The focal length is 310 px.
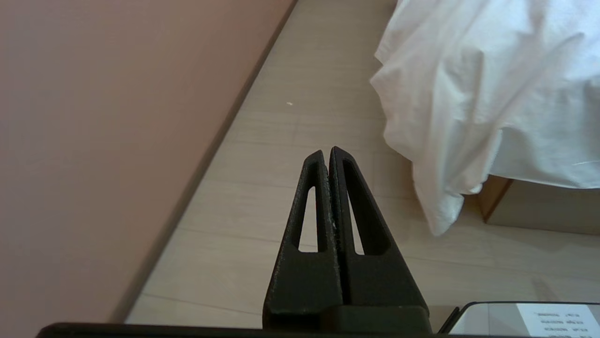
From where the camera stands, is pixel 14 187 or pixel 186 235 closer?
pixel 14 187

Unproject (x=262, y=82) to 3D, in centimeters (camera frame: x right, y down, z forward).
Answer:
(-17.8, -41.9, 142.4)

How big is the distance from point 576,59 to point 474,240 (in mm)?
530

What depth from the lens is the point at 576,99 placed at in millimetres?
423

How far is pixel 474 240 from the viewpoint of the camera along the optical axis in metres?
0.81

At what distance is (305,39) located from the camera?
172.2 cm

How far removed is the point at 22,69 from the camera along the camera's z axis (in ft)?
1.49

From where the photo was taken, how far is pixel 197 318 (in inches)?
28.19

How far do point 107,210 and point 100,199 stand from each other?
3.0 cm

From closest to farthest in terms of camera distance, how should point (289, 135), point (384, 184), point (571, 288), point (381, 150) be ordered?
1. point (571, 288)
2. point (384, 184)
3. point (381, 150)
4. point (289, 135)

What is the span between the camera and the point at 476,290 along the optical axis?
28.55 inches

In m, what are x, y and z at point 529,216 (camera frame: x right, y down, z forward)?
(0.586, 0.110, 0.785)

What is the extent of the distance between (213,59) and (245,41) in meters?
0.32

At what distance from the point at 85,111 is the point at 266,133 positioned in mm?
661

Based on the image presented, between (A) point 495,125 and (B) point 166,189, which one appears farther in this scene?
(B) point 166,189

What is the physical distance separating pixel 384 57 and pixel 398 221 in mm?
439

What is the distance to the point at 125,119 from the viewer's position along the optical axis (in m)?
0.67

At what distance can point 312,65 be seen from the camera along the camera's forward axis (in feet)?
4.96

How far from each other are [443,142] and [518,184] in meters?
0.31

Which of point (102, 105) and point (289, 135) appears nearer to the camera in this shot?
point (102, 105)

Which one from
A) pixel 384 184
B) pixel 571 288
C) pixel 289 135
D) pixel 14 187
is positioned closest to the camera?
pixel 14 187

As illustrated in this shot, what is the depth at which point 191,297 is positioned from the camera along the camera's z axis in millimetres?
751

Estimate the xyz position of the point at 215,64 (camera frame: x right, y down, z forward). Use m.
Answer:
(-0.293, -0.372, 1.054)
